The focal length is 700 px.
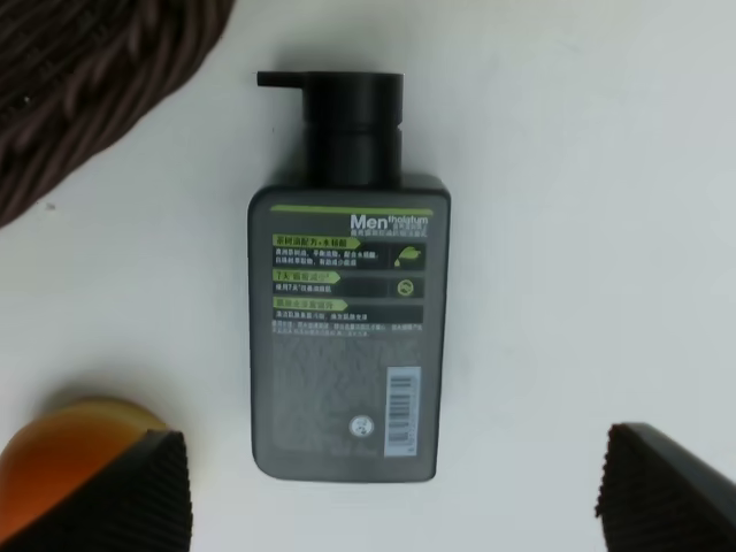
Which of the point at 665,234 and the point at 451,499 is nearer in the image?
the point at 665,234

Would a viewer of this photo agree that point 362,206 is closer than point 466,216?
Yes

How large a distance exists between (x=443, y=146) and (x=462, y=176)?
0.043 feet

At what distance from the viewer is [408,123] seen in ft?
0.827

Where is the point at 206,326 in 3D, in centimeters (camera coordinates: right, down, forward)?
(-6.4, 2.1, 28.4)

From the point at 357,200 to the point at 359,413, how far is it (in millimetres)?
72

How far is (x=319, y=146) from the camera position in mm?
223

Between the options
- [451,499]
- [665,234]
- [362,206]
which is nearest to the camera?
[362,206]

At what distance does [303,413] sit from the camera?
23.6cm

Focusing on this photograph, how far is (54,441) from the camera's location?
0.805ft

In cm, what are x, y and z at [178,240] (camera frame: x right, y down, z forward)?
(-7.2, -1.3, 27.3)

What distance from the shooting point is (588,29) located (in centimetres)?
23.8

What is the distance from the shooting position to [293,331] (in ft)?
0.748

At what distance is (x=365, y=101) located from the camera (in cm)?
21.5

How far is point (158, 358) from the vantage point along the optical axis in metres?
0.289

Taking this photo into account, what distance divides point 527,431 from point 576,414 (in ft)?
0.070

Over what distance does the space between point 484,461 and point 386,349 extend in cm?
10.1

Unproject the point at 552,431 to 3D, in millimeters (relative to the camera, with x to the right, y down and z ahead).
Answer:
(78, 65, 292)

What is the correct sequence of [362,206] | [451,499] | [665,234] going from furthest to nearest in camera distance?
[451,499] → [665,234] → [362,206]

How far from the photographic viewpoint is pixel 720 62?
239 millimetres

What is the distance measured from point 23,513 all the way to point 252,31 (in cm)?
17.8

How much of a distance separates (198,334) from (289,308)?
0.245 feet

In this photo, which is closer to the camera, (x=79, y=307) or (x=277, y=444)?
(x=277, y=444)
